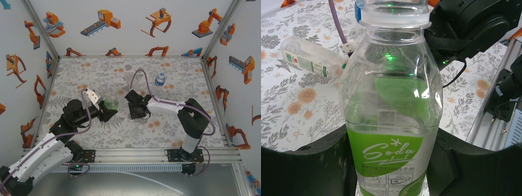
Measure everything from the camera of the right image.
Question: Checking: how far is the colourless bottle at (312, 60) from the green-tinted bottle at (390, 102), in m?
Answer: 0.362 m.

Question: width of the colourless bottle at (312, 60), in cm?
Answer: 7.1 cm.

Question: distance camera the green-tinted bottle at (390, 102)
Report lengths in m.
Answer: 0.084 m.

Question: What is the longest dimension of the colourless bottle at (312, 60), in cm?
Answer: 14.8 cm.

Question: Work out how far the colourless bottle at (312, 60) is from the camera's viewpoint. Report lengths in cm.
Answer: 38.0 cm.

